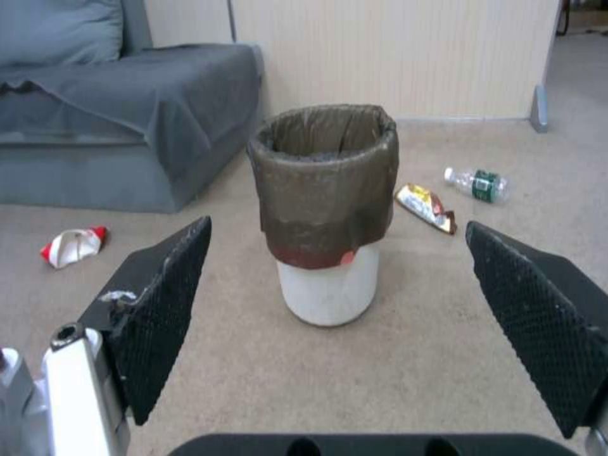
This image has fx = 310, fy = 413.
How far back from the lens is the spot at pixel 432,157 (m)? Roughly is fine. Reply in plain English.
1.12 metres or so.
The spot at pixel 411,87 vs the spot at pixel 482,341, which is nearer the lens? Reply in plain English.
The spot at pixel 482,341 is closer.
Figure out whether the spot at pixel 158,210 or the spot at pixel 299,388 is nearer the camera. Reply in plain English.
I'd say the spot at pixel 299,388.
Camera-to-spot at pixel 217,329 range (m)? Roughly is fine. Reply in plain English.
I'd say 0.61 metres.
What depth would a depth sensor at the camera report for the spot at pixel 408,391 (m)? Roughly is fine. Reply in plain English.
About 0.48 metres.
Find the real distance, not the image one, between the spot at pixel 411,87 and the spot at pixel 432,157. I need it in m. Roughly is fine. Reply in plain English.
Approximately 0.39 metres.
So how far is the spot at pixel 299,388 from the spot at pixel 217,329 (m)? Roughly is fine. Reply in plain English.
I get 0.20 metres.
